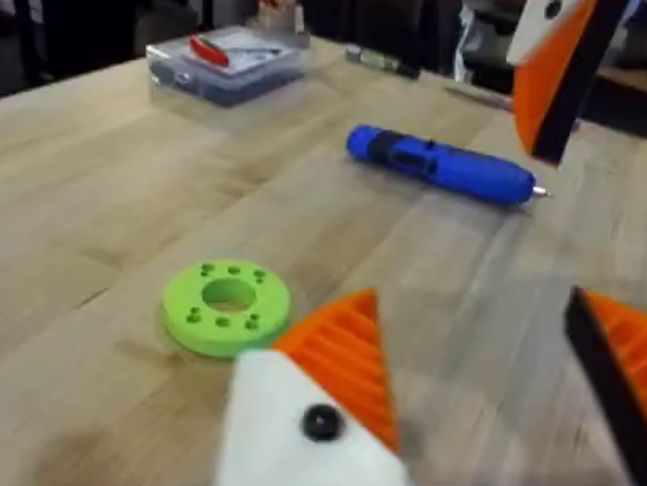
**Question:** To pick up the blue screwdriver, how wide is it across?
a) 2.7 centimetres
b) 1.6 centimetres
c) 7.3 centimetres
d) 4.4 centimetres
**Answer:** d

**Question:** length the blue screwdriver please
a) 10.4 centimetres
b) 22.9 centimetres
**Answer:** b

